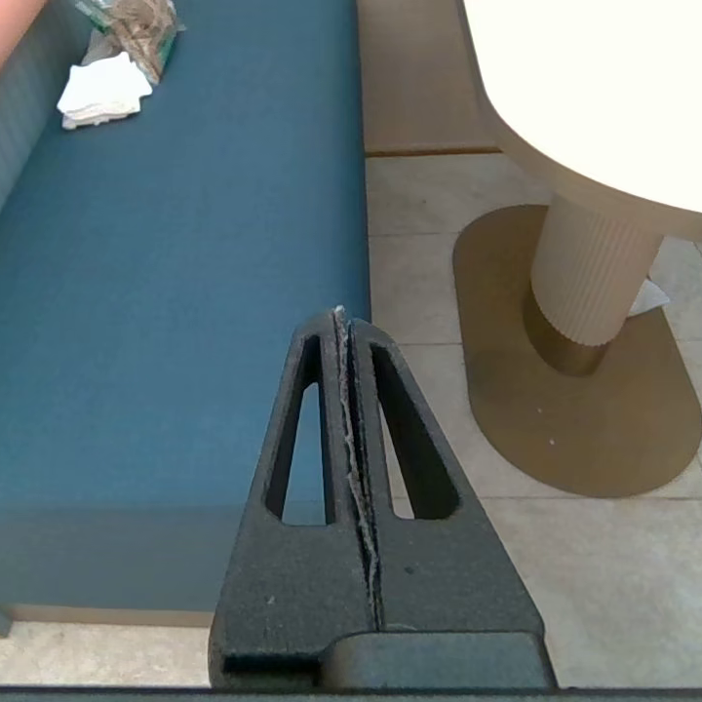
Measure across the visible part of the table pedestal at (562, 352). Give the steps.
Physical span ≈ 38.7 cm
Edges: (467, 374), (668, 328)
Span in the image = √((668 - 467)² + (374 - 328)²) = 206 px
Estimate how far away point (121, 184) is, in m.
0.849
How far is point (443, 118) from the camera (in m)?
1.526
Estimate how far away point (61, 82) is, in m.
1.013
